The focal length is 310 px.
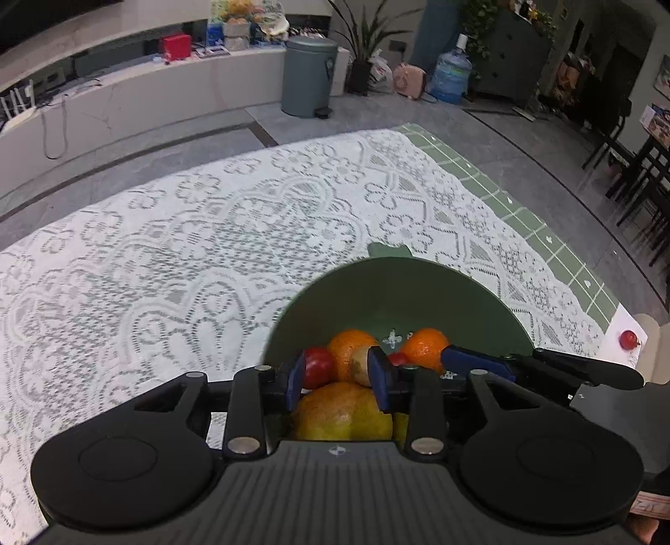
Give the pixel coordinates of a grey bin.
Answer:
(308, 76)

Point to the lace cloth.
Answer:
(187, 250)

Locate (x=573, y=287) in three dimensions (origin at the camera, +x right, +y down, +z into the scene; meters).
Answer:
(0.359, 0.012, 0.374)

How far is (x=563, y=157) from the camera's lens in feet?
6.605

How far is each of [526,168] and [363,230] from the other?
1804 millimetres

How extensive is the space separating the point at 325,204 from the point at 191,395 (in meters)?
0.328

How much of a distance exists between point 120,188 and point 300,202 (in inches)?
39.40

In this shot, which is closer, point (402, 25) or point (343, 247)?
point (343, 247)

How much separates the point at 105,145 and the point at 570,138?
4250mm

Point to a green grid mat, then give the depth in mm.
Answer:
(523, 213), 462 mm

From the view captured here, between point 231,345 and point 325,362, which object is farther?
point 231,345

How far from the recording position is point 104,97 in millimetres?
927

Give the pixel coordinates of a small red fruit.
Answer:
(627,338)

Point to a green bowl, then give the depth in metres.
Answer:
[335,302], 0.225 metres

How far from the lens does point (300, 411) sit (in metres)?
0.187

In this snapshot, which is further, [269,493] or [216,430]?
[216,430]

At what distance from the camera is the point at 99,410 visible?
191mm

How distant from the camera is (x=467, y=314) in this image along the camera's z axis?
24.0cm

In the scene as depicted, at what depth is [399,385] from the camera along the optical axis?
0.103 metres

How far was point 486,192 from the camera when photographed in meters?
0.477

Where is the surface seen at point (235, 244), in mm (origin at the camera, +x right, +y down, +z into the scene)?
(-108, -38, 321)

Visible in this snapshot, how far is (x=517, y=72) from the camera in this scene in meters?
2.138
